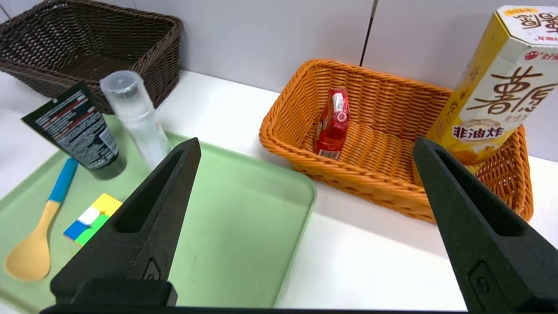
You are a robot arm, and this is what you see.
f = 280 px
The red packet at (331,122) is how far from the camera (inches)?
13.6 inches from the camera.
Camera-to-orange basket at (305,152) range (inches)?
Looks like 12.4 inches.
Please report the distance between the lens and the spot at pixel (106,182). Answer in inches.
Looks like 15.7 inches.
Find the distance between the spot at pixel (506,246) and the camera. Answer in inches.
It's roughly 2.9 inches from the lens.
Could you estimate how far the spot at pixel (390,220) is from the camera (inches)?
Maybe 14.6 inches.
So how far away from us is the spot at pixel (518,265) in this picture (inches)?
I'd estimate 2.7 inches.
Can you tell me which is farther away, the spot at pixel (486,222) or the spot at pixel (325,226)?
The spot at pixel (325,226), I'd say.
I'm checking: the spot at pixel (96,241) further than 1.3 inches from the camera?
yep
